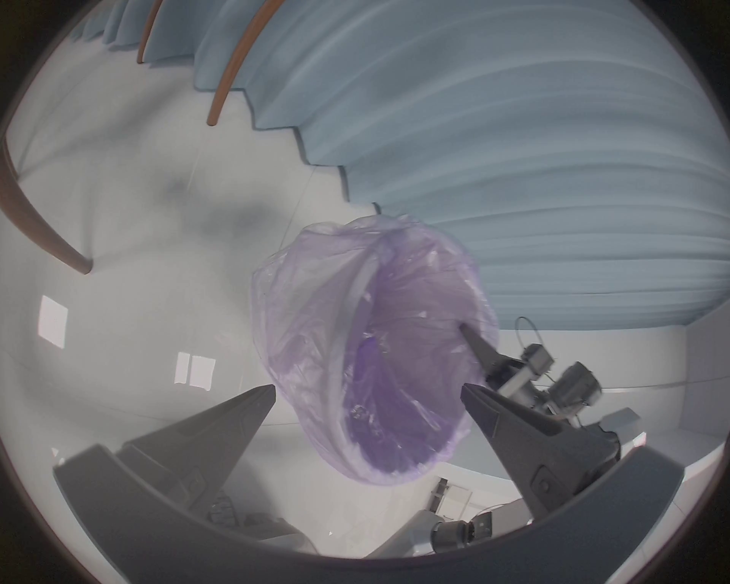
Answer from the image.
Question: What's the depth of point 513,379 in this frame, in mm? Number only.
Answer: 181

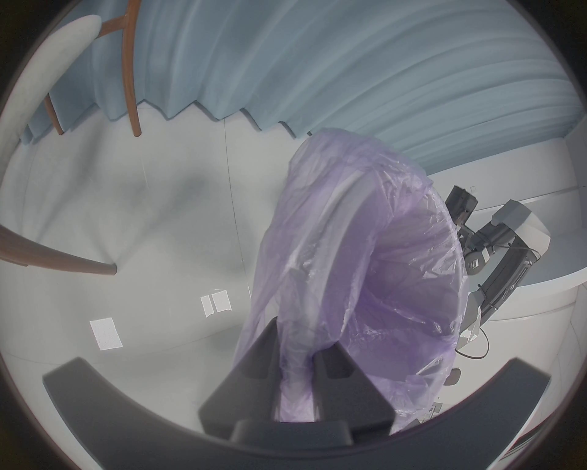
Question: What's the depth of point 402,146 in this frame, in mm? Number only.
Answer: 909

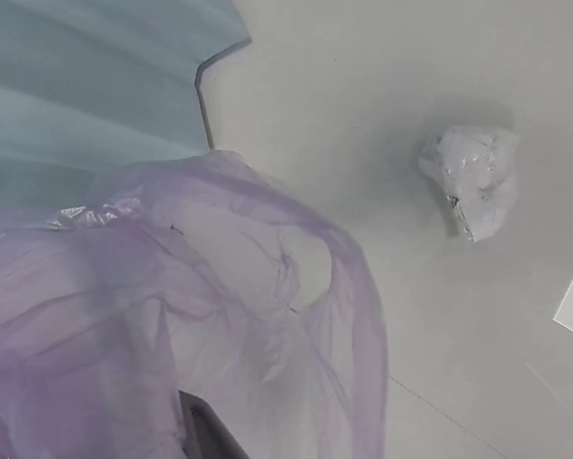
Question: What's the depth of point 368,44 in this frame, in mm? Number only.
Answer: 487

